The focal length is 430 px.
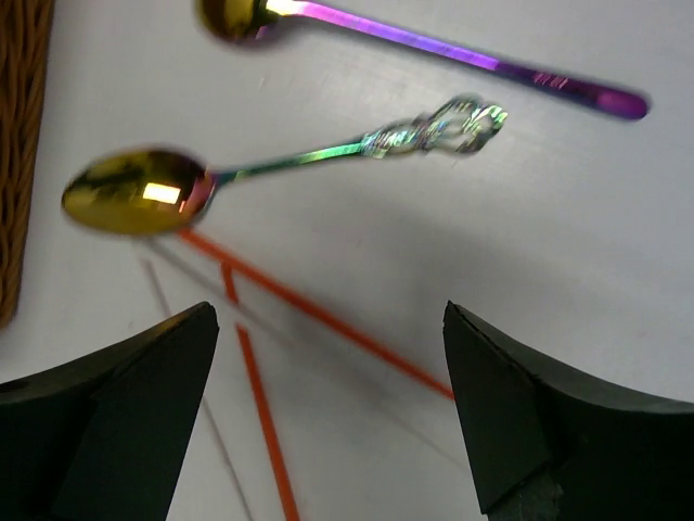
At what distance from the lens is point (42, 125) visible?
0.22 meters

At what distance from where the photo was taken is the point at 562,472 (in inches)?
2.71

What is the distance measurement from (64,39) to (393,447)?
0.885 ft

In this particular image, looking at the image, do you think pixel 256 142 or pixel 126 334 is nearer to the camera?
pixel 256 142

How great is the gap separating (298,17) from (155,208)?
110mm

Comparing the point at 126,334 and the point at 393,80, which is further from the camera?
the point at 126,334

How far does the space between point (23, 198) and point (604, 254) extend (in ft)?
0.97

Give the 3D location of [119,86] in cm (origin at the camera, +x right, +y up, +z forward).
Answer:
(-11.3, 9.0, 20.9)

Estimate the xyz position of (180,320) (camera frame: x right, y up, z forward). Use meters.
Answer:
(-0.048, -0.016, 0.123)

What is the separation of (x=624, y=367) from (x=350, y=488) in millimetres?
160

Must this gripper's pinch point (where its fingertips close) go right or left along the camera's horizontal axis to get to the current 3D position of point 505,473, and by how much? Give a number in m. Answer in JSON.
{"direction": "right", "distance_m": 0.041}

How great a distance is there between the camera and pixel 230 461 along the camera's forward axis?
0.25m

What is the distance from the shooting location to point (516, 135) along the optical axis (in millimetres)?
190

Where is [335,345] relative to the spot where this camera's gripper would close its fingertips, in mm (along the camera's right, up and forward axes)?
(0, -25, 76)

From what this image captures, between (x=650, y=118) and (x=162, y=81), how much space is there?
0.23 metres

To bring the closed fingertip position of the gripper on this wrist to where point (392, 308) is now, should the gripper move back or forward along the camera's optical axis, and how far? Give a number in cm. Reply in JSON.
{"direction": "forward", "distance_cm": 6.7}

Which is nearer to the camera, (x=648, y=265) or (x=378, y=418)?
(x=648, y=265)

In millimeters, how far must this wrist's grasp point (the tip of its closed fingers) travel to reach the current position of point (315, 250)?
71

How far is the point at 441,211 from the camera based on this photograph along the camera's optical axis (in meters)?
0.20

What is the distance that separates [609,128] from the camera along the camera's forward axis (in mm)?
185

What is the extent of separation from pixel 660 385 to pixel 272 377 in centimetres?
19.8

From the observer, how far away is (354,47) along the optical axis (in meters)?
0.19

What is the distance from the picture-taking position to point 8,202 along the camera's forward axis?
216 millimetres

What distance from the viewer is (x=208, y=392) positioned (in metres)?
0.24

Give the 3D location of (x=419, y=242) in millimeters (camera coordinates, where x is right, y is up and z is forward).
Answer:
(35, 12, 207)
